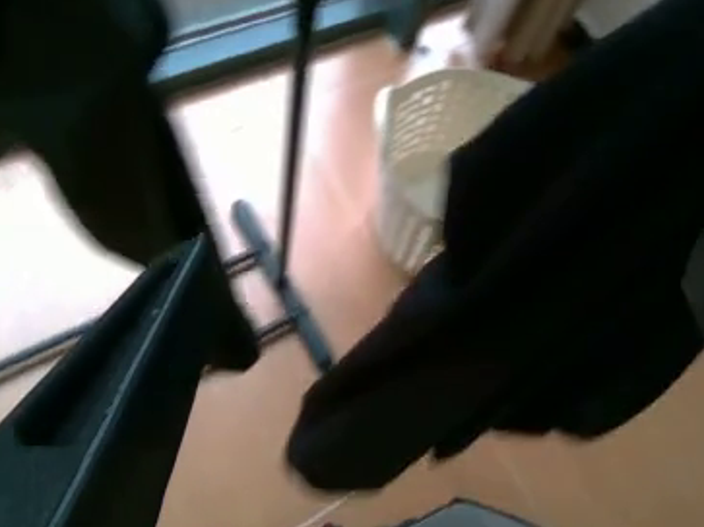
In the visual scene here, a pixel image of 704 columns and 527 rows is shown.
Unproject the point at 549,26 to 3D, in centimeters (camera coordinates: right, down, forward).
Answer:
(49.1, -58.7, 152.2)

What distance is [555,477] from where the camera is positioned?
120.6 cm

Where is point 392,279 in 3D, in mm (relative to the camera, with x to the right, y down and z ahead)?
(93, 37, 1370)

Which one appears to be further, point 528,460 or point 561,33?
point 561,33

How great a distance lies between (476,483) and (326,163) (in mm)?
774

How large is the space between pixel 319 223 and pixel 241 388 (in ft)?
1.306

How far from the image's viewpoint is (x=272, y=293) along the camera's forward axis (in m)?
1.316

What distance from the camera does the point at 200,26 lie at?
5.003 feet

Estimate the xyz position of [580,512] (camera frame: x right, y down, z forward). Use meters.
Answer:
(0.451, 0.492, 1.180)

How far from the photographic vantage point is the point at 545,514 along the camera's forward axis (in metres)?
1.173

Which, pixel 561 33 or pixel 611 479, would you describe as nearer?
pixel 611 479

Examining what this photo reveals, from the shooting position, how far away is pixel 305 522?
1.133 m

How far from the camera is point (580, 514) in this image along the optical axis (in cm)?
117.8

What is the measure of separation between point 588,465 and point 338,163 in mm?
857

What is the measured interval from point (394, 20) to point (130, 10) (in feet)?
4.624

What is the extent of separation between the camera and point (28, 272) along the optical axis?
1288 mm

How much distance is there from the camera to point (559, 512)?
46.32 inches

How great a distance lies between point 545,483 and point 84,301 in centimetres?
97.5

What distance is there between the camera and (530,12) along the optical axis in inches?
58.48

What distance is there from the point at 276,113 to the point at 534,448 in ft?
3.133
